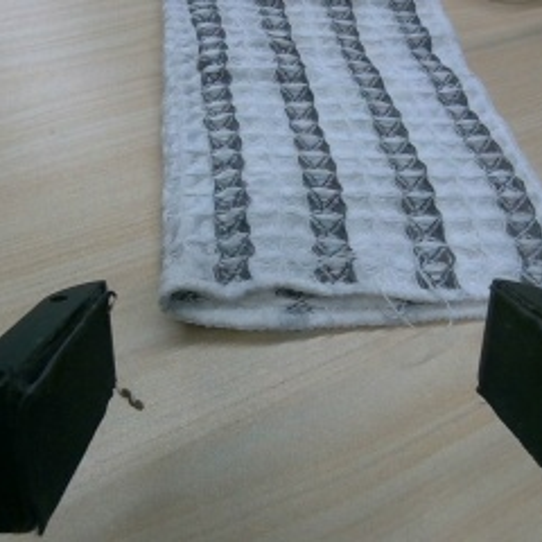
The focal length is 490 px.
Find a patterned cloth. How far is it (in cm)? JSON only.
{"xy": [357, 204], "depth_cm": 17.8}
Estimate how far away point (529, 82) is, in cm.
23.0
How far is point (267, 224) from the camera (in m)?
0.169
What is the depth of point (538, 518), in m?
0.125
